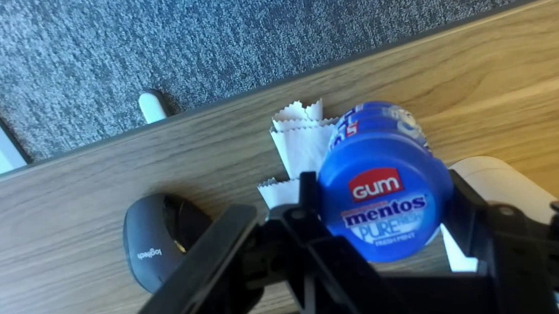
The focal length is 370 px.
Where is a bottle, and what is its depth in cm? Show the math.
Pixel: (383, 178)
Opposite edges: (324, 161), (444, 206)
Apparent size = sqrt((444 - 324)^2 + (206 - 161)^2) = 128 px
Physical size: about 5.1 cm
Distance = focal length * physical size / apparent size = 370 * 5.1 / 128 = 14.7 cm
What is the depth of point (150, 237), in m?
0.258
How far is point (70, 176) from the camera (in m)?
0.278
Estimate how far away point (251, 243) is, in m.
0.110
